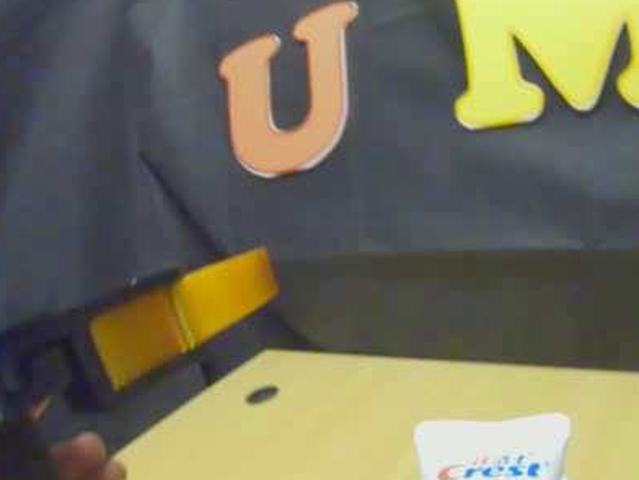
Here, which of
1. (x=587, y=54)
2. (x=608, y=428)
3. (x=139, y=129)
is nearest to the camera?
(x=608, y=428)

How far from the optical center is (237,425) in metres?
0.710

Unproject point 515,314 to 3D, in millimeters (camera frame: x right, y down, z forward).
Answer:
(249, 104, 628)

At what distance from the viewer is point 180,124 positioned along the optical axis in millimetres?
1090

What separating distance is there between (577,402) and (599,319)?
12.4 cm

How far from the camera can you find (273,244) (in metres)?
0.925

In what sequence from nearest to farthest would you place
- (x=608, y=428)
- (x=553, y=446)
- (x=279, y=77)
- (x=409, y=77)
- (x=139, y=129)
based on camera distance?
(x=553, y=446) → (x=608, y=428) → (x=409, y=77) → (x=279, y=77) → (x=139, y=129)

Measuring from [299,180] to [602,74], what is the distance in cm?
49.6

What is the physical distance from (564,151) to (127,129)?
0.976m

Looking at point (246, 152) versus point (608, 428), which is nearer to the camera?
point (608, 428)

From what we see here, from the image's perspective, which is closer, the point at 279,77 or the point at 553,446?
the point at 553,446

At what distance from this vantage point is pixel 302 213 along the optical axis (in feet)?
2.861

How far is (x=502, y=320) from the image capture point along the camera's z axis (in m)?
0.644

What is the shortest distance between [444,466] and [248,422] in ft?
2.028

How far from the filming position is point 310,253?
86.6 cm

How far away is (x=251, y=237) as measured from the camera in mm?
963

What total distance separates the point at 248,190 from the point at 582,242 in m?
0.600

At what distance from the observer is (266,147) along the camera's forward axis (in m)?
0.920

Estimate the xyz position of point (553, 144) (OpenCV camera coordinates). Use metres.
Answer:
(0.263, -0.141, 0.579)

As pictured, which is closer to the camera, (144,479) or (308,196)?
(144,479)

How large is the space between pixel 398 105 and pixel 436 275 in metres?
0.281

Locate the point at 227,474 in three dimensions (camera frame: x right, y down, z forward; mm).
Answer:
(-130, 307, 583)

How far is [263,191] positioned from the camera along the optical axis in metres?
0.932
